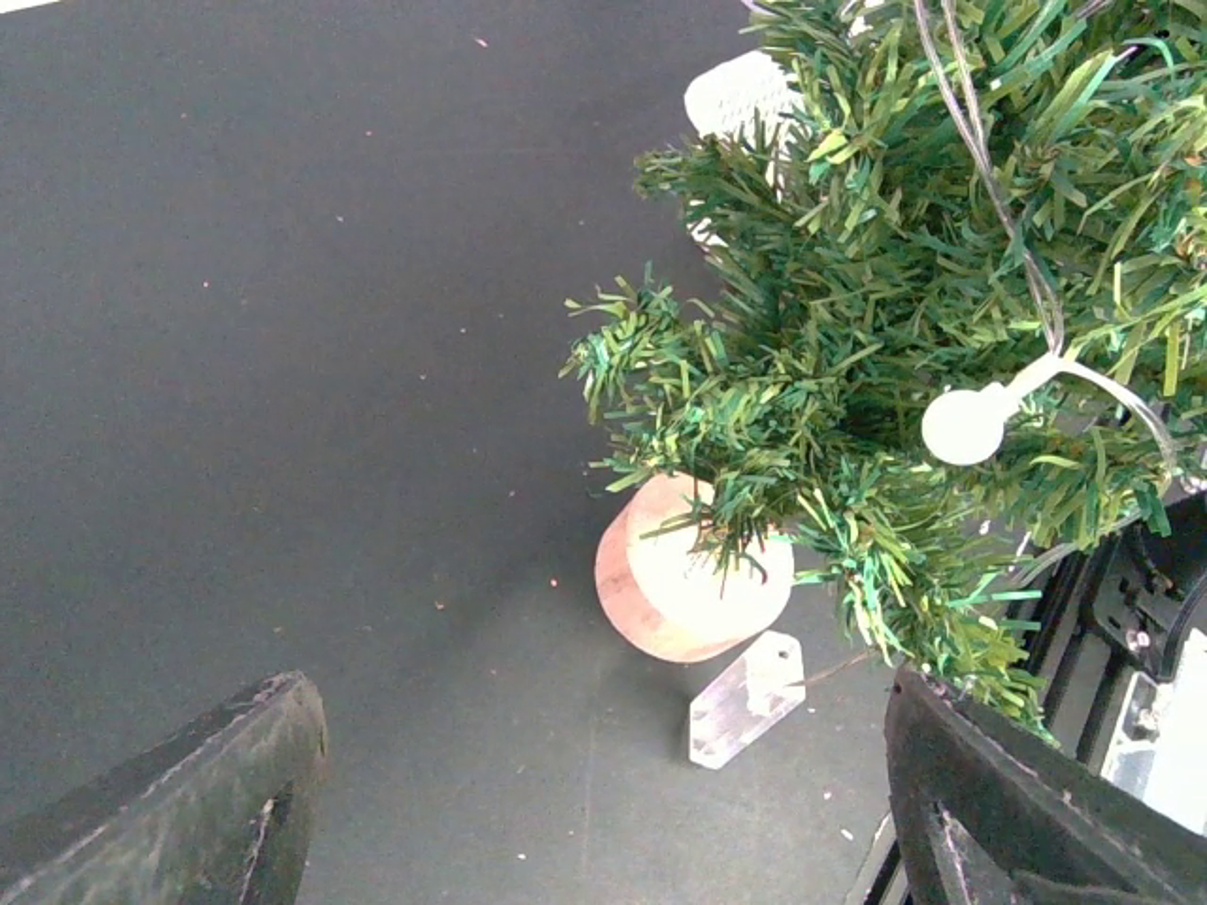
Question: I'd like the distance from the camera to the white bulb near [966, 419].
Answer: Estimated at 151mm.

